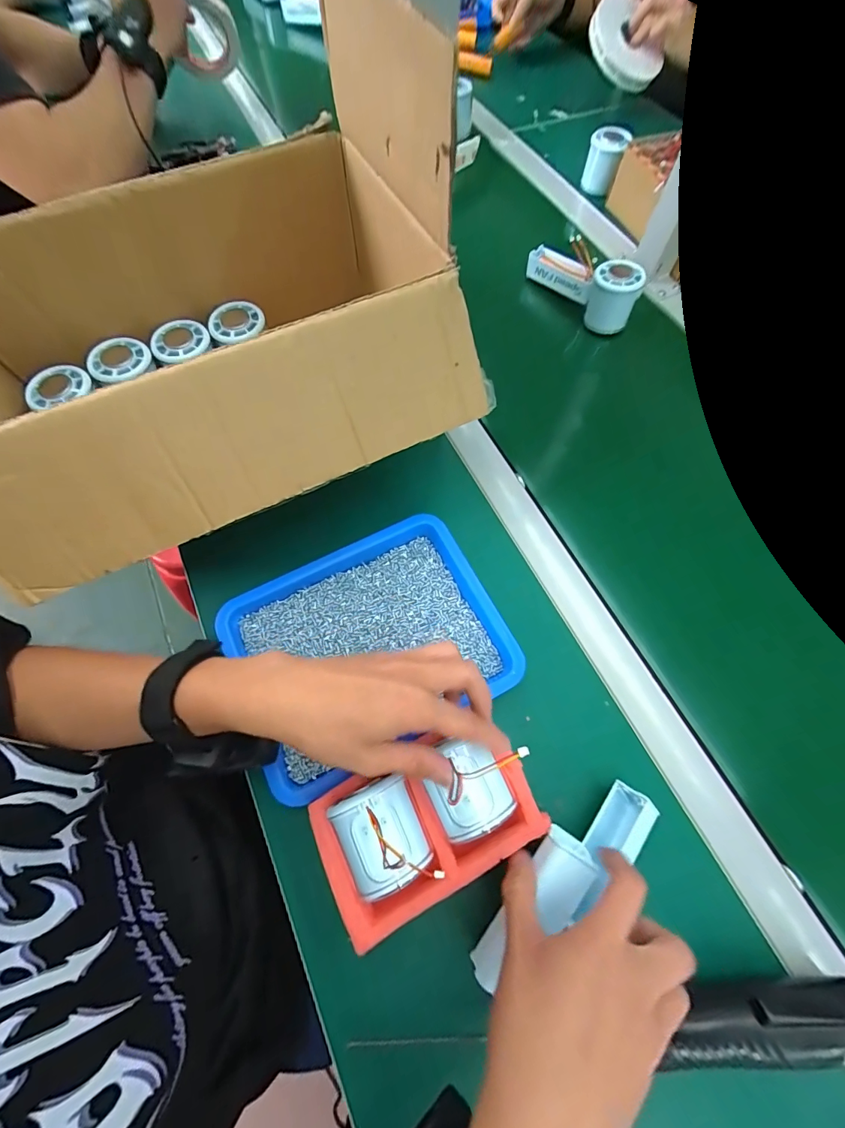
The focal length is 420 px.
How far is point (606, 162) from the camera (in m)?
0.599
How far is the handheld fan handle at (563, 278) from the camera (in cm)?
53.9
